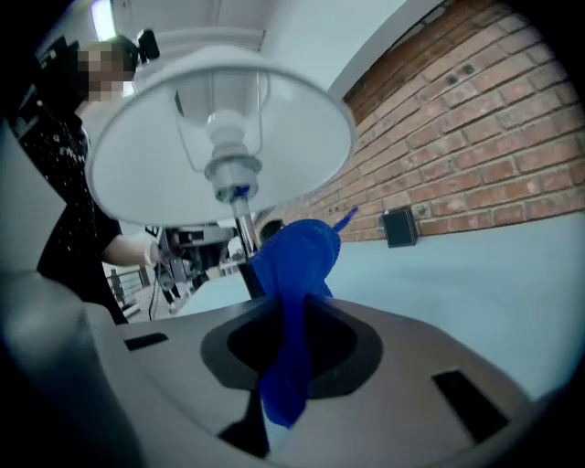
Input: The cloth at (298, 257) and pixel (175, 275): how much farther off is the second one? Use a full sentence.
Output: The additional distance from the camera to pixel (175, 275), beyond the cloth at (298, 257), is 105 millimetres.
Input: Quick one: depth of pixel (249, 320)? Use a full sentence.
Output: Pixel (249, 320) has a depth from the camera of 66 millimetres.
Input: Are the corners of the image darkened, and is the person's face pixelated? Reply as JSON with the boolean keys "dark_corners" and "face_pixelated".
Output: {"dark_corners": true, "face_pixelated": true}
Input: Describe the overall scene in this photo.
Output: A wrist or gripper camera looks out over a pale surface in an indoor room, with a lamp and a crumpled blue piece of material close in front of it. A person in dark, speckled clothing stands on the left with their face blurred out. A brick wall runs along the right side.
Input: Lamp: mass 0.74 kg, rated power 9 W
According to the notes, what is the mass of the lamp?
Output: The lamp's mass is 0.74 kg.
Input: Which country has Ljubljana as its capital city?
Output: Slovenia
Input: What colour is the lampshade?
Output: White
